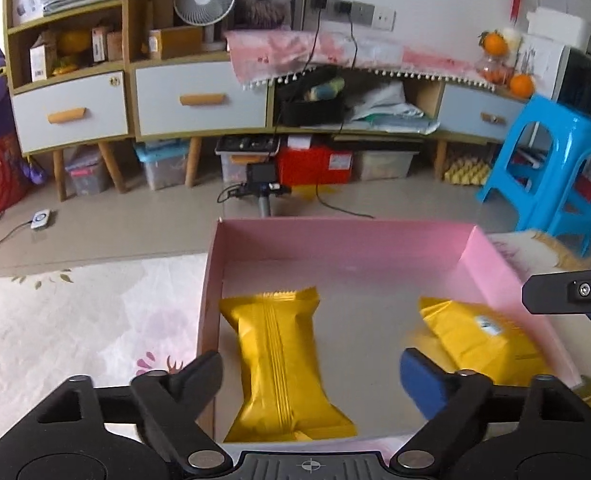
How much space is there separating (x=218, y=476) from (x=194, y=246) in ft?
2.792

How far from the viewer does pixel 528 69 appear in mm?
1104

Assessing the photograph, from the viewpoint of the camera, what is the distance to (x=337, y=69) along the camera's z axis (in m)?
0.939

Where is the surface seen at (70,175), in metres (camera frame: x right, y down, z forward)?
(-0.750, -0.228, 1.008)

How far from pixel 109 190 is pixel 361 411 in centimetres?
109.8

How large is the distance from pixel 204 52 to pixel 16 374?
91.4cm

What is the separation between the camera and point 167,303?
0.922 feet

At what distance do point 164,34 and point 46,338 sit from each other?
0.830m

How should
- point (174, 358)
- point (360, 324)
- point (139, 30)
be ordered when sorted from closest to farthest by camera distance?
point (174, 358), point (360, 324), point (139, 30)

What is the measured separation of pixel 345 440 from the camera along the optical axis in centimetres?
15.2

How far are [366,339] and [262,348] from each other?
0.098 metres

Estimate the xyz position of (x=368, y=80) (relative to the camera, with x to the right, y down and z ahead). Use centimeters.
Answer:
(22.7, -51.3, 104.7)

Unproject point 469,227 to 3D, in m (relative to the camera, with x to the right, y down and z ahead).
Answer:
(0.172, -0.015, 0.326)

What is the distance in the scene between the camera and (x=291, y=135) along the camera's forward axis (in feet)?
3.482

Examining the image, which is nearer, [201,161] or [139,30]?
[139,30]

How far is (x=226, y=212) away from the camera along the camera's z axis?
987 mm

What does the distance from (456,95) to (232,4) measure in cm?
74.8

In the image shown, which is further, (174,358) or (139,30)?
(139,30)

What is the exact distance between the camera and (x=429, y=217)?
1.049 metres

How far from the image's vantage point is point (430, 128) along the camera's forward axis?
104.9 centimetres

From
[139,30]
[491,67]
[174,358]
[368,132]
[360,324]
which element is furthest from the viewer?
[491,67]

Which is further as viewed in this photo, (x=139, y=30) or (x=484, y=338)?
(x=139, y=30)

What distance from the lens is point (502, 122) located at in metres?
1.098
